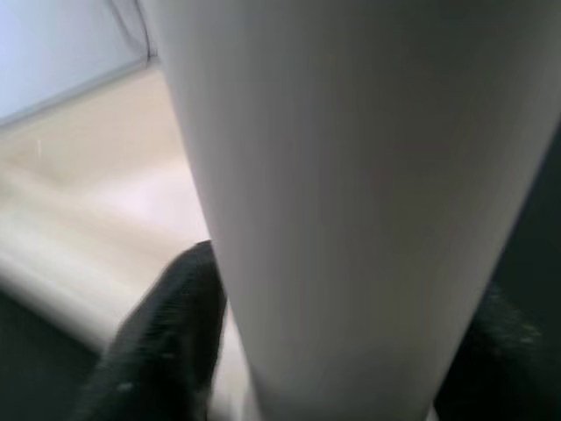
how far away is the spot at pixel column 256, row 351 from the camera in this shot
0.062 m
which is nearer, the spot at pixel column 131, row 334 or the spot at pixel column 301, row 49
the spot at pixel column 301, row 49
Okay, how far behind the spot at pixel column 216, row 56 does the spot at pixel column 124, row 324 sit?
0.022 m
